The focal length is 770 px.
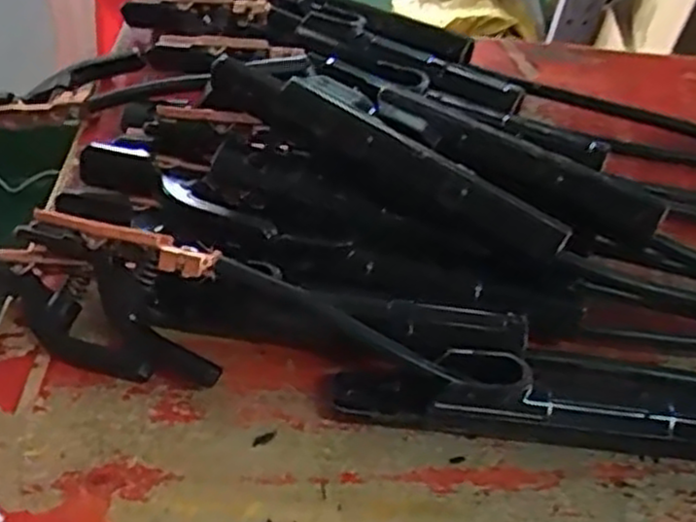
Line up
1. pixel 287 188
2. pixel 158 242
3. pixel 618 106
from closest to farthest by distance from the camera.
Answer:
pixel 158 242 < pixel 287 188 < pixel 618 106

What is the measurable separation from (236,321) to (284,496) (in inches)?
3.36

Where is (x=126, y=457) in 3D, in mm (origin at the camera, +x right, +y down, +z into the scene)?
(-96, 85, 330)

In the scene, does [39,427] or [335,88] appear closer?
[39,427]

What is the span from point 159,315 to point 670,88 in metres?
0.402

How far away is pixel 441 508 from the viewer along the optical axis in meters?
0.327

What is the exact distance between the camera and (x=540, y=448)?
350 millimetres

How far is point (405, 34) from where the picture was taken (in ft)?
1.722

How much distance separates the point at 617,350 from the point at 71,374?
0.259 meters

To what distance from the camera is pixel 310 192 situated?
400mm

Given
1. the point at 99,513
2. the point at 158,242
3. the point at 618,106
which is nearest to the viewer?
the point at 99,513

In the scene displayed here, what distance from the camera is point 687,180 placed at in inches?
18.87

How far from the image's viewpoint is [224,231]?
0.383 metres

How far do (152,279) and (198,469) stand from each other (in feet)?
0.287

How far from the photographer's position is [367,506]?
1.065 feet

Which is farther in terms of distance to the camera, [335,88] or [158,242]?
[335,88]

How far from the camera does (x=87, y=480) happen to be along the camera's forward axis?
32.1 cm

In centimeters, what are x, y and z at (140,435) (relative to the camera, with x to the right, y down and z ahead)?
(-9.2, 7.7, 33.8)

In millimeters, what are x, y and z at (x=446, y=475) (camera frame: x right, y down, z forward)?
(43, 94, 338)

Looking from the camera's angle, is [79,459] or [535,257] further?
[535,257]

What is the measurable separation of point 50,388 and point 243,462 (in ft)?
0.321

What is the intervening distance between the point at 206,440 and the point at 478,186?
17.3cm

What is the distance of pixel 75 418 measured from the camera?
34.0cm
